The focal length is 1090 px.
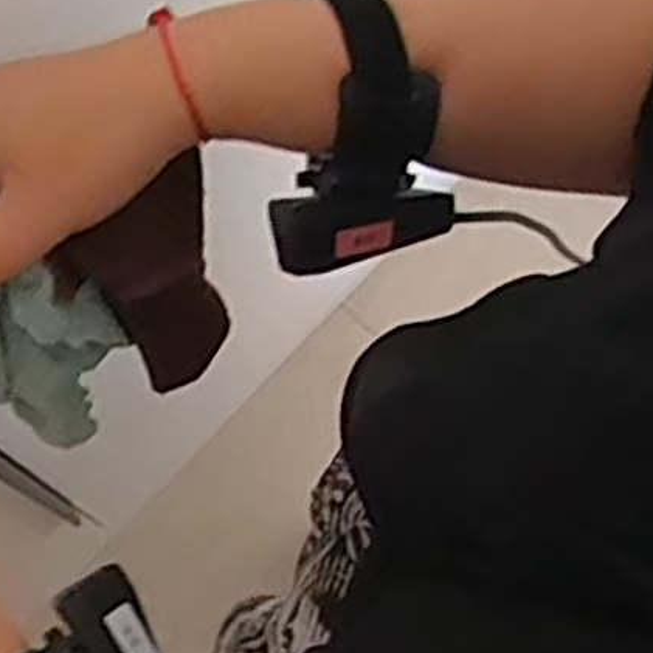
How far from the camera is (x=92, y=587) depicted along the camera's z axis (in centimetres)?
41.1

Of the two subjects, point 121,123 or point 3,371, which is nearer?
point 121,123

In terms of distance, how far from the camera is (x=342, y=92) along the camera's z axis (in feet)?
1.27

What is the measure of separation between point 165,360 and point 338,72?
0.471ft

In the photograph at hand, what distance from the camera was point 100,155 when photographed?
375 millimetres

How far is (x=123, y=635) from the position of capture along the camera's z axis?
41.0 centimetres

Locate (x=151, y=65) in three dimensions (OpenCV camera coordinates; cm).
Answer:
(-6.0, -8.8, 37.1)

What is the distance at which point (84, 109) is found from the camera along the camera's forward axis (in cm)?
37.0

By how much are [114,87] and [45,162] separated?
3.5 centimetres

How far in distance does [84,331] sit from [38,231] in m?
0.05

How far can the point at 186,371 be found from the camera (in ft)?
1.51

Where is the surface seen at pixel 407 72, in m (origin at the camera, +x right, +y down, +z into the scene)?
(0.028, -0.090, 0.390)

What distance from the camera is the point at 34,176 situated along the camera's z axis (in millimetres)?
374

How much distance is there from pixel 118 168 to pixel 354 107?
0.09 m

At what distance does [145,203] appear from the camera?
42.0 cm

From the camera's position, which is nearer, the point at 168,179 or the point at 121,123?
the point at 121,123

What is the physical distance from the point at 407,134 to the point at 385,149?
0.034 ft

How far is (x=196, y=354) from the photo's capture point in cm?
45.4

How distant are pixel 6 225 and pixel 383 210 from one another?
14.3 cm

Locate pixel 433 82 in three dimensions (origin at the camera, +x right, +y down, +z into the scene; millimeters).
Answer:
(38, -86, 389)
